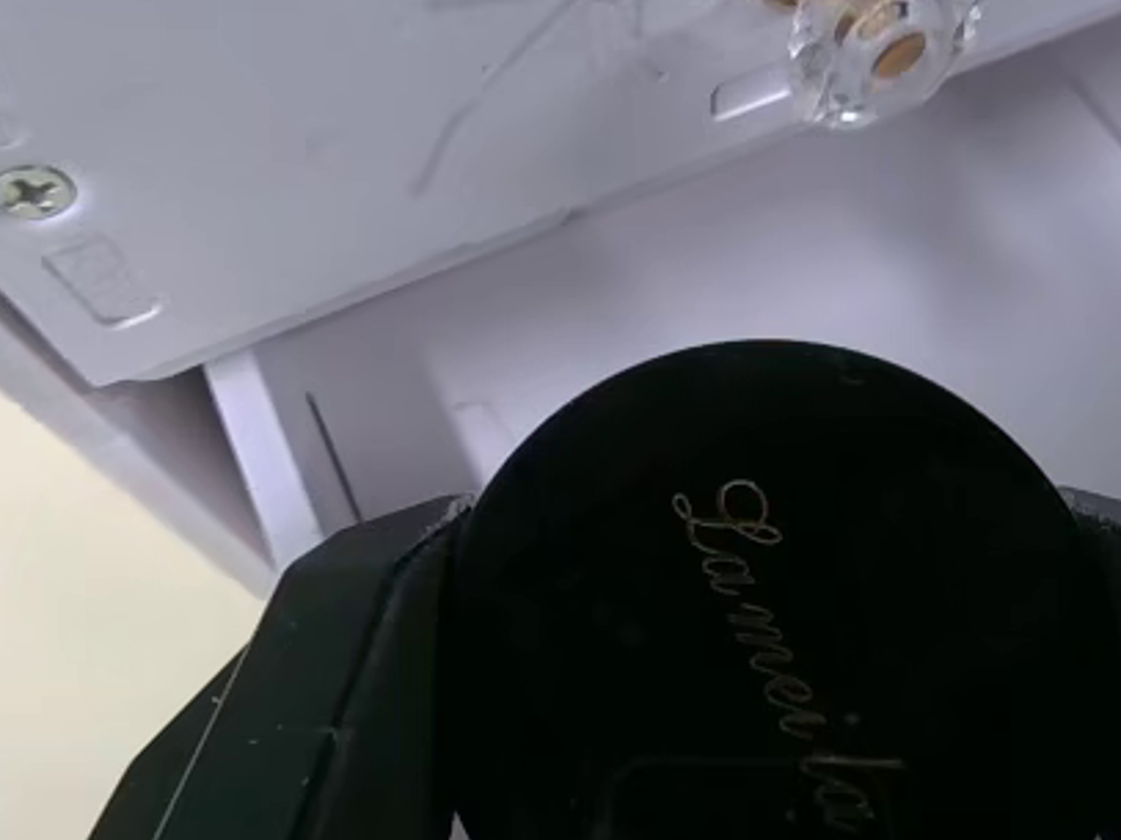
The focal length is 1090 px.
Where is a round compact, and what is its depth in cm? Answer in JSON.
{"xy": [783, 695], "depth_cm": 7.8}
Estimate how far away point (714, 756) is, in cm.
7.8
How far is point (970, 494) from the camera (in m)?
0.080
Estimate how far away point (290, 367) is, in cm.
11.9
